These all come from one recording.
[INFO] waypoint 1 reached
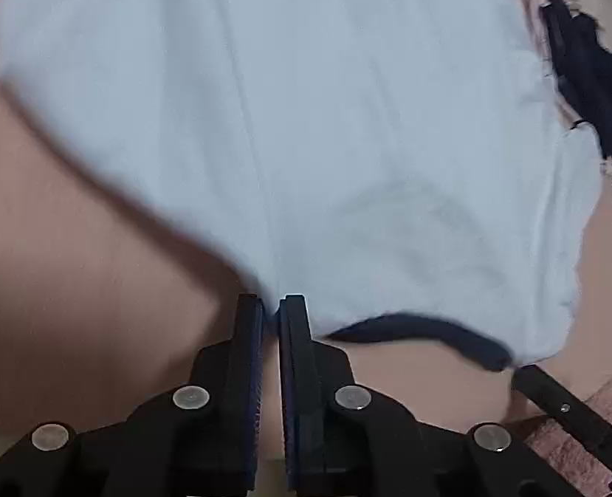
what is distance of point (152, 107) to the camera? Around 11.7 cm
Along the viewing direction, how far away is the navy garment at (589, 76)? Around 40.9 cm
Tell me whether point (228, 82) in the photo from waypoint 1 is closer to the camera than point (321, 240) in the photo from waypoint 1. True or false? True
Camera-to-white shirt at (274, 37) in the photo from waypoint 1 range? Around 16.3 cm
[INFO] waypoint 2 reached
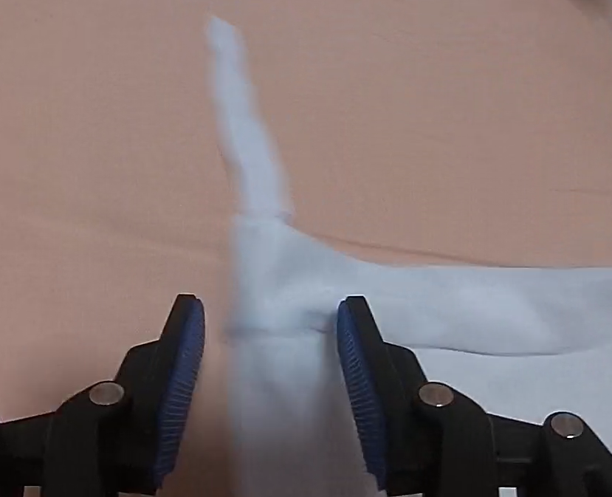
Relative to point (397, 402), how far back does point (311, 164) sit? Around 9.5 cm
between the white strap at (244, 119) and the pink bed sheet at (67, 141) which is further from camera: The white strap
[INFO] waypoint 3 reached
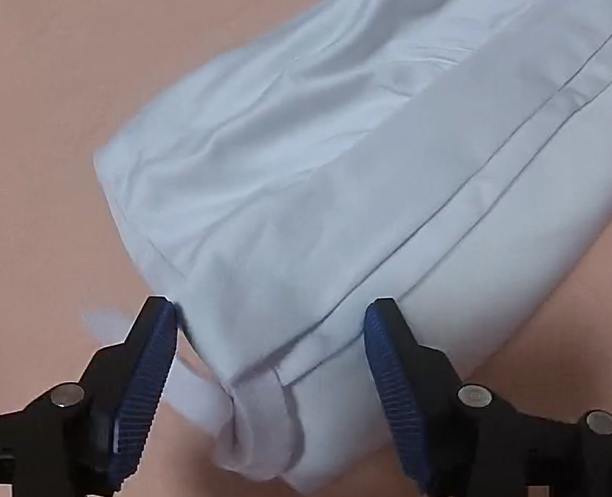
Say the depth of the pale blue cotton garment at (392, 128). Around 15.0 cm
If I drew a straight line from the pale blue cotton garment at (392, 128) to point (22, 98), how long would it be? Around 21.6 cm
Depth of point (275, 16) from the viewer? Around 20.2 cm
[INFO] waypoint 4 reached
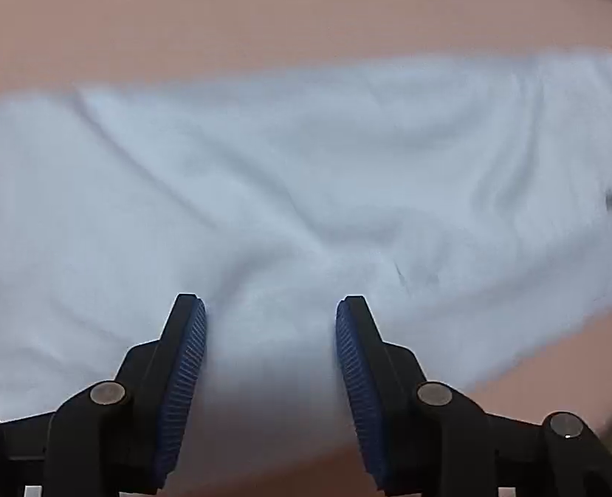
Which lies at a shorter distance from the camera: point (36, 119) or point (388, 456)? Point (388, 456)
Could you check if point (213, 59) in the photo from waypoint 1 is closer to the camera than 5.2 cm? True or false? False
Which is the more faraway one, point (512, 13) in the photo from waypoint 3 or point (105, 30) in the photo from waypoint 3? Point (105, 30) in the photo from waypoint 3
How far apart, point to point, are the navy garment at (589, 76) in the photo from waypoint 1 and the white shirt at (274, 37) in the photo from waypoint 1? Around 42.4 cm
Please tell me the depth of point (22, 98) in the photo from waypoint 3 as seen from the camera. Around 22.2 cm
